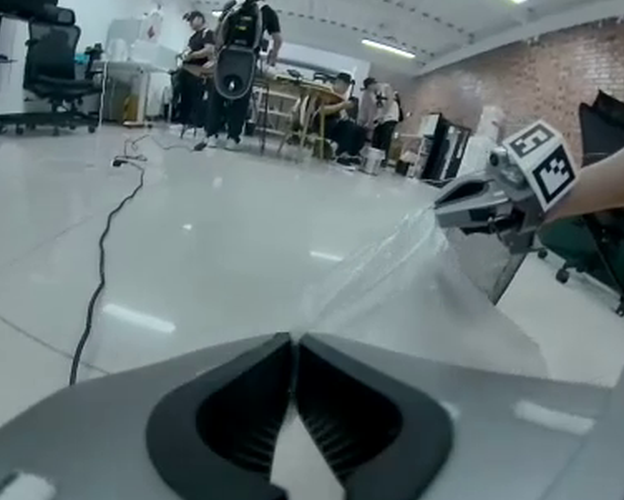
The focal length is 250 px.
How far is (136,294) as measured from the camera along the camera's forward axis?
0.368 metres

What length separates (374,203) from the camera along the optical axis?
4.668ft

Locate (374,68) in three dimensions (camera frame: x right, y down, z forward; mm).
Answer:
(1549, -4227, 4945)

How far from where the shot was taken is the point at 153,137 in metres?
1.943

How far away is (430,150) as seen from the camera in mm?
3994

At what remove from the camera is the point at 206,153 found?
168.9cm

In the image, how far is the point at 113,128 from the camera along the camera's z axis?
80.29 inches

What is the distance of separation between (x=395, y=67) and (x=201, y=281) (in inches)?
262.49

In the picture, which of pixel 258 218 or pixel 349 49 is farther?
pixel 349 49

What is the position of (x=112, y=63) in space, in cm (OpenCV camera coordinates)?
(-226.8, -205.7, 185.8)

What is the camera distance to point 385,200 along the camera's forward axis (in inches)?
62.78

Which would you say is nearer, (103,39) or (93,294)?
(93,294)

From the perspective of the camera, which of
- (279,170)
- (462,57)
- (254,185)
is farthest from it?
(462,57)

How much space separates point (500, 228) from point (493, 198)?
5.3cm

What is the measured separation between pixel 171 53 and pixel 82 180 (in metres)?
2.829

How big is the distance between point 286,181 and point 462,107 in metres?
4.166

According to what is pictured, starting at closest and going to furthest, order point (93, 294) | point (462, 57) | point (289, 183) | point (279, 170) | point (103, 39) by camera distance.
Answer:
1. point (93, 294)
2. point (289, 183)
3. point (279, 170)
4. point (103, 39)
5. point (462, 57)

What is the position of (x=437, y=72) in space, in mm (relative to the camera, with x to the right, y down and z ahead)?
(2865, -3833, 4433)

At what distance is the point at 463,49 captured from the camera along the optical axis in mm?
3482

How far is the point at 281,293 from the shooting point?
489 mm

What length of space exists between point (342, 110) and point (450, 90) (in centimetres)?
301.9

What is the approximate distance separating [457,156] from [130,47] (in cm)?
471.8

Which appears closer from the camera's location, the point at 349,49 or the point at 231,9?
the point at 231,9
